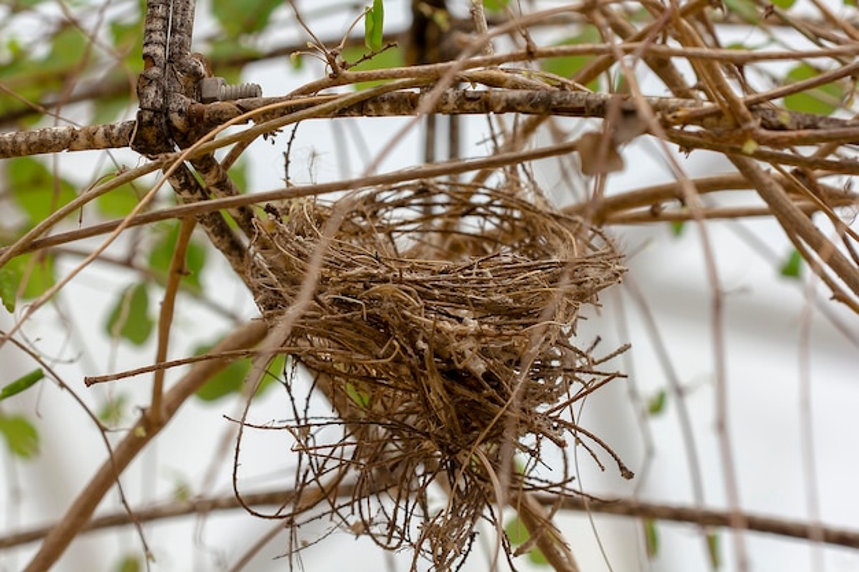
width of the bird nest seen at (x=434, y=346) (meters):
0.09
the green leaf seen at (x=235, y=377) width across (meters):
0.02
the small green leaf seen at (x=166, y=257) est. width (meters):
0.02
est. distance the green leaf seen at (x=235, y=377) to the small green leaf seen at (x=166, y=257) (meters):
0.05
